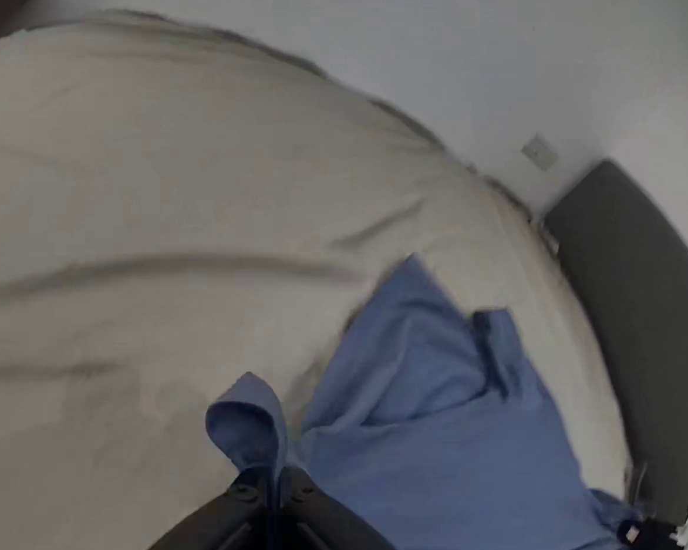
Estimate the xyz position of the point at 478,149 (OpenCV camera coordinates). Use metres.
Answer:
(0.553, -0.510, 1.255)

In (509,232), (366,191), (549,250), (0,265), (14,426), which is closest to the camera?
(14,426)

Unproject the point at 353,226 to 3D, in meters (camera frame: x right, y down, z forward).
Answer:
(0.015, -0.067, 0.468)

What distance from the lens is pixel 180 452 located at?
181 millimetres

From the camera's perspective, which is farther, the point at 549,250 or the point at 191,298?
the point at 549,250

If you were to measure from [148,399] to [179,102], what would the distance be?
481 mm

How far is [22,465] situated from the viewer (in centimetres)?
11.1

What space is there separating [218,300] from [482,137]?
1290 mm

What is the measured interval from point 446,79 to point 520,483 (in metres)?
1.20

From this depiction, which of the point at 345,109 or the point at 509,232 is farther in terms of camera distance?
the point at 509,232

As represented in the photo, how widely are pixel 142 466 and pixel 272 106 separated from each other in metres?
0.65

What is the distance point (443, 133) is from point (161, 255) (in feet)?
4.01

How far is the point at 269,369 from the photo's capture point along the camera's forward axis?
0.857 ft

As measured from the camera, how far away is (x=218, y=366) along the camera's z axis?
23.6 cm

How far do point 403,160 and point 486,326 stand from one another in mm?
465

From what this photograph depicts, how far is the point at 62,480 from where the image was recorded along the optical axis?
123 mm

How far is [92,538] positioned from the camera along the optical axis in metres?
0.11

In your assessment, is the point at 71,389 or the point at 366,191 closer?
the point at 71,389

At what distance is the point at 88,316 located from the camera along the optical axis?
198mm

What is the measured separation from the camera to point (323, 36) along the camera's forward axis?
956 millimetres

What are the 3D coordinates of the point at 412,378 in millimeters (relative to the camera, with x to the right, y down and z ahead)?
(77, 108, 345)

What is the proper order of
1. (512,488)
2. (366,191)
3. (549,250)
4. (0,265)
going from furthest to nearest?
(549,250), (366,191), (512,488), (0,265)

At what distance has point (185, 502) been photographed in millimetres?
162
